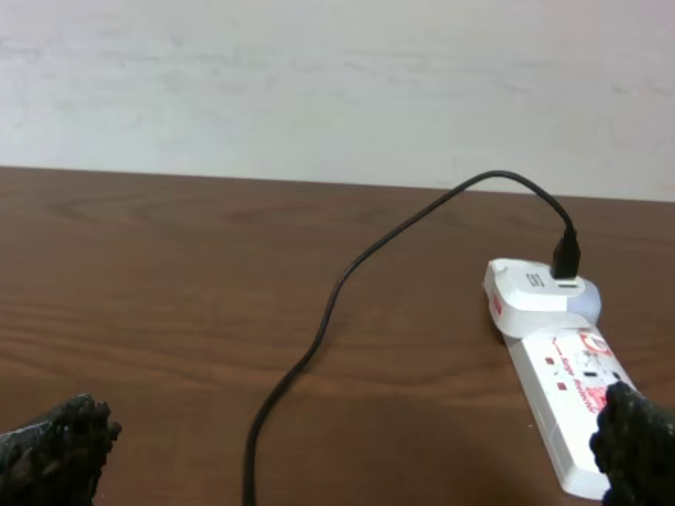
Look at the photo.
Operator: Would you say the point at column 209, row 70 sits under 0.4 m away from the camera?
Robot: no
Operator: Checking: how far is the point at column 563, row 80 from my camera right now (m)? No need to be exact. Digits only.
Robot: 0.56
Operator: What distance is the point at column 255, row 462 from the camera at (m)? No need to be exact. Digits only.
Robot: 0.27
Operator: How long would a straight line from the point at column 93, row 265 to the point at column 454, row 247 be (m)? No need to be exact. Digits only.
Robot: 0.34
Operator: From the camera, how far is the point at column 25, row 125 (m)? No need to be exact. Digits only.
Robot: 0.60
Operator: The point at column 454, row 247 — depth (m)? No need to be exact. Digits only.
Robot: 0.49
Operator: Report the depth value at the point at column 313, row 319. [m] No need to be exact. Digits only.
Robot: 0.39
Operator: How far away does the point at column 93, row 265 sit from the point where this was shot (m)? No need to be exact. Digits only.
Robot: 0.44
